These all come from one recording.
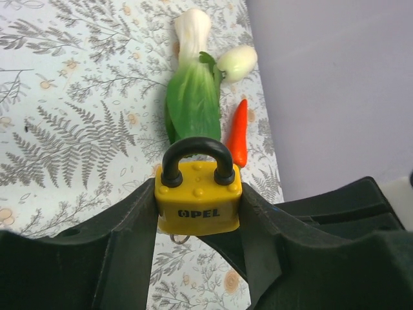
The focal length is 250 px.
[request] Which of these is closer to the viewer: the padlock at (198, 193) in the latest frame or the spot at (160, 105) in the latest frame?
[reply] the padlock at (198, 193) in the latest frame
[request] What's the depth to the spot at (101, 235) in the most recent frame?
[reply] 7.2cm
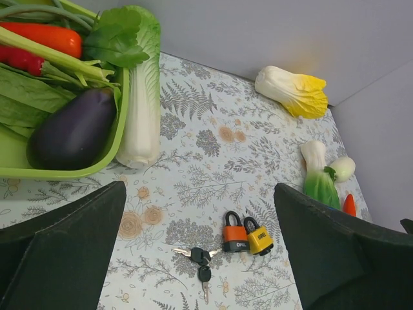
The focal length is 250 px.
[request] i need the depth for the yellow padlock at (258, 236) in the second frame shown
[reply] 45.5cm
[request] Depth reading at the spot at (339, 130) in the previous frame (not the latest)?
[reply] 53.3cm
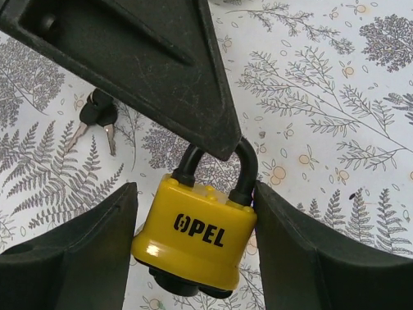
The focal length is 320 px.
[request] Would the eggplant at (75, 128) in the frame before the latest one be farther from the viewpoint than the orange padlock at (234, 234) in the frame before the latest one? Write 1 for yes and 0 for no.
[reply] 0
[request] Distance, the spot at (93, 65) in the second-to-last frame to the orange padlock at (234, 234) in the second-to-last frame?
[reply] 34.6cm
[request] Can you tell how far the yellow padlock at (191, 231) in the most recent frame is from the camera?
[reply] 12.9cm
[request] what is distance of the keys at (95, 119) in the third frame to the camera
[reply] 29.7cm
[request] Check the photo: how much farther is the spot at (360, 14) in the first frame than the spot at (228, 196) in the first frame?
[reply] 36.0cm
